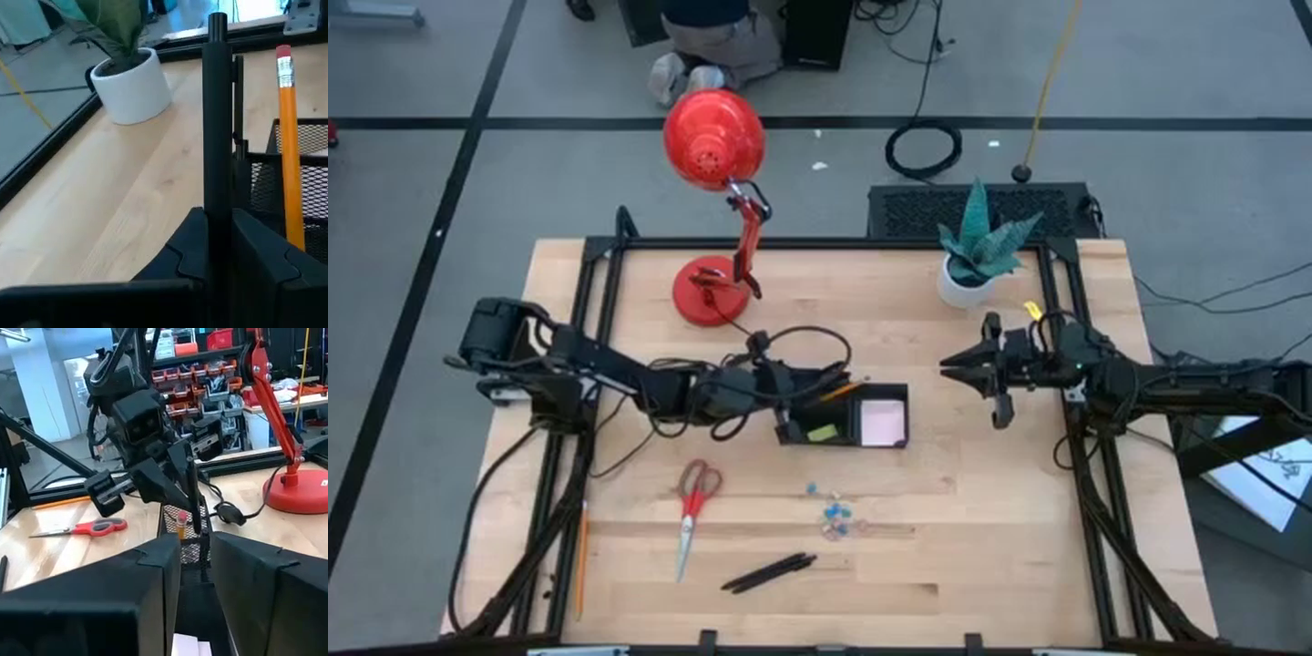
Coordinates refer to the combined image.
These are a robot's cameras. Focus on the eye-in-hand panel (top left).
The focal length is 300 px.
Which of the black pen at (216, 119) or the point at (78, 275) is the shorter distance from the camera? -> The black pen at (216, 119).
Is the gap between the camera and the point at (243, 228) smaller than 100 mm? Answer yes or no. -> Yes.
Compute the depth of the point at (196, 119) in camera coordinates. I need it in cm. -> 38.0 cm.
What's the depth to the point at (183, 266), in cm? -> 6.4 cm.
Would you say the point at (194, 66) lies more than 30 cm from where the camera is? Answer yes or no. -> Yes.
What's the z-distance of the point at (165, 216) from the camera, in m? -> 0.270 m.
